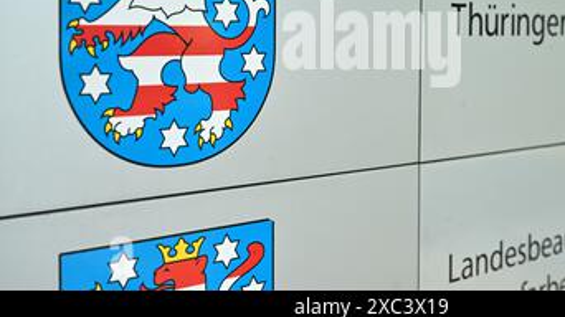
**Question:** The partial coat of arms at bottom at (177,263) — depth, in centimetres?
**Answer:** About 76.0 centimetres

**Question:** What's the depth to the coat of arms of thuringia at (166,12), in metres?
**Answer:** About 0.746 metres

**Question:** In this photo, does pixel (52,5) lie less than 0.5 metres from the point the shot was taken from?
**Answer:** No

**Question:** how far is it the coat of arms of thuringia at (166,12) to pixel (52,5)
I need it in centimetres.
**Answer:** About 6.8 centimetres

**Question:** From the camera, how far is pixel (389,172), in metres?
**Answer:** About 0.849 metres

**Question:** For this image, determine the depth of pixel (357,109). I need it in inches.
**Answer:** About 32.8 inches

